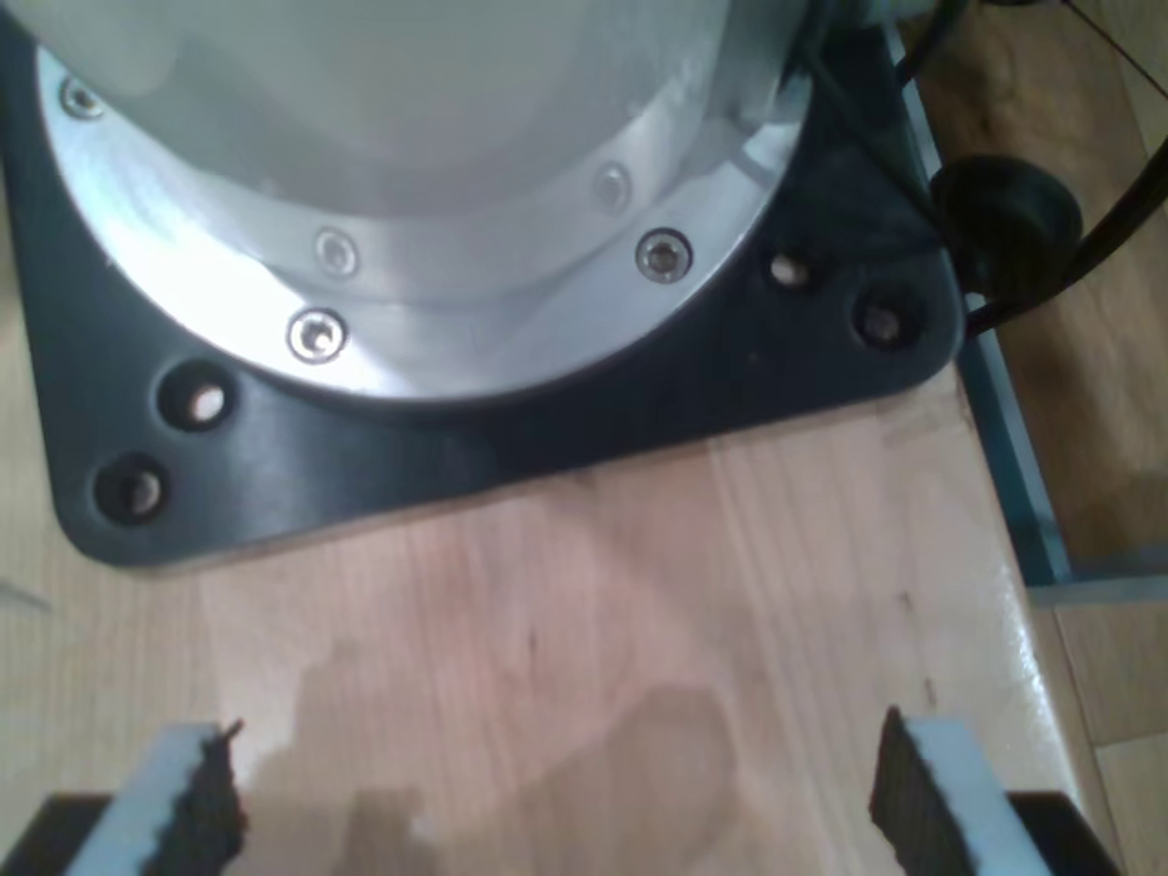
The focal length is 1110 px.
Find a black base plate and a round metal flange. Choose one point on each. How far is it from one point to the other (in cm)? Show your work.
Black base plate: at (298, 460), depth ≈ 17.9 cm
Round metal flange: at (424, 329), depth ≈ 17.0 cm
Difference across the image ≈ 2.9 cm
Depth difference = 17.9 − 17.0 = 0.9 cm
Total distance = √(difference across the image² + depth difference²) = √(2.9² + 0.9²) = 3.0 cm
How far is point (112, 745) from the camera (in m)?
0.18
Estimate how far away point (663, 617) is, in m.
0.18
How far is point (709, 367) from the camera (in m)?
0.18
